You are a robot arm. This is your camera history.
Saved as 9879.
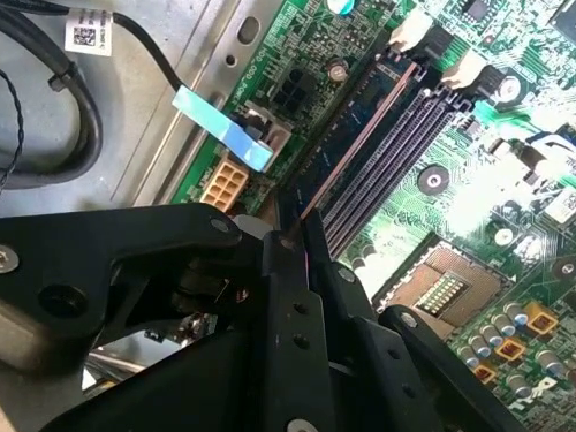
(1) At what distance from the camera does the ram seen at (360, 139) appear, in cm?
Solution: 13.8 cm
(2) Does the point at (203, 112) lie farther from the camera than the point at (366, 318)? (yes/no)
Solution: Yes
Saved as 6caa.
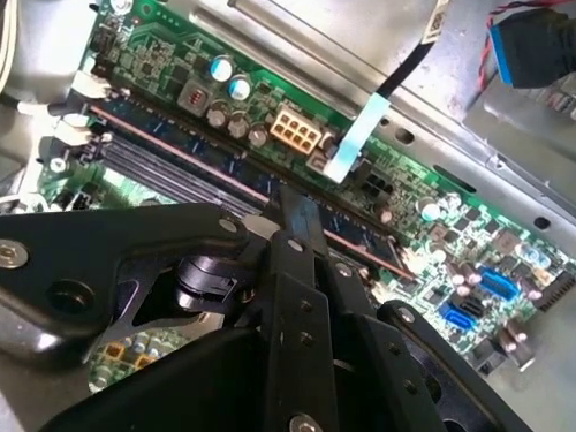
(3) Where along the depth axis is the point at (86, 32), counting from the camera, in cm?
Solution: 17.9 cm
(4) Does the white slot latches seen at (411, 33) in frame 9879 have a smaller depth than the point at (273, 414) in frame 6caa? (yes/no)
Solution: No
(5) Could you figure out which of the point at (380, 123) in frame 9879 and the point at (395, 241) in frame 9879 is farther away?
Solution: The point at (395, 241) in frame 9879
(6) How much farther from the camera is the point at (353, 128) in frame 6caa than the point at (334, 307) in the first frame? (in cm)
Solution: 6.5 cm
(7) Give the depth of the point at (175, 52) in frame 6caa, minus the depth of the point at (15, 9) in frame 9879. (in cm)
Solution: 3.7 cm
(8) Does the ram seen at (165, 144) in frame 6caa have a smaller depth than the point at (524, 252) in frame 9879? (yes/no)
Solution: Yes
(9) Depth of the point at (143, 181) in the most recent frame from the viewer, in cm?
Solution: 19.3 cm
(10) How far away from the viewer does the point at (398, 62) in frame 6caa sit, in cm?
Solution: 19.2 cm
